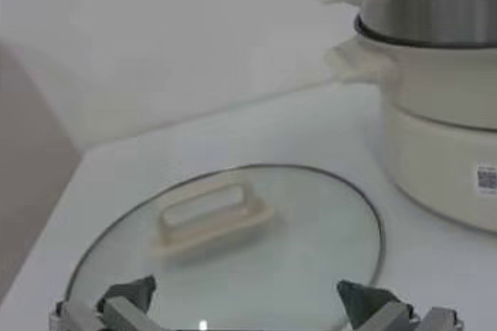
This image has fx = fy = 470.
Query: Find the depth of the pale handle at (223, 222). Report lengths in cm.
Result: Looks like 39.4 centimetres.
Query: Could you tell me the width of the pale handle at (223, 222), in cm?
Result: Probably around 5.3 centimetres.
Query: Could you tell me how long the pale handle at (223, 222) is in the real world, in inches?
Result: I'd say 3.5 inches.
